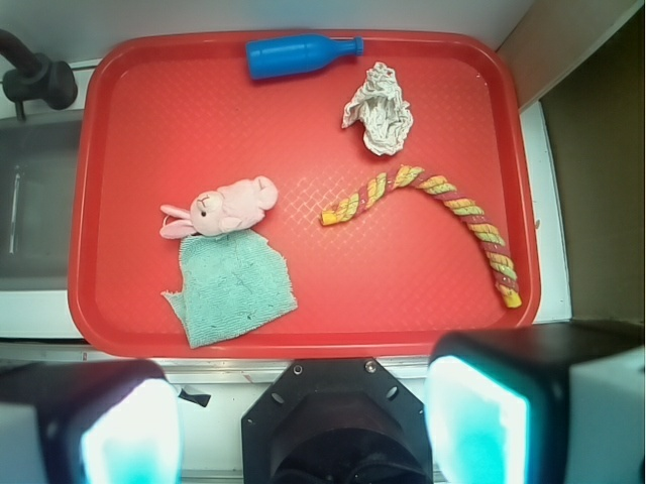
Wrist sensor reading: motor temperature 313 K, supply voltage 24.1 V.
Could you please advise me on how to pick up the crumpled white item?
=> Grip it gently with light pressure so that it doesn't get crushed or torn.
Camera distance of the point at (x=476, y=36)? (in inches) Tell me briefly.
=> 12.1 in.
Let me check the distance from the blue bottle @ (x=300, y=55) to the red tray @ (x=120, y=293). (in inches) Tell me briefly.
=> Around 10.4 in, point to point.
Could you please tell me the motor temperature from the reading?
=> 313 K
From where this photo was taken, how far away is the blue bottle @ (x=300, y=55)? (in inches) Tell me briefly.
=> 11.6 in, roughly.
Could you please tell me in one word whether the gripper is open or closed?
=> Open
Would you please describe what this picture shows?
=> A robot gripper's camera looks down at a tray holding several objects, including a soft toy, a bottle, a piece of cloth, a crumpled item and a twisted rope.
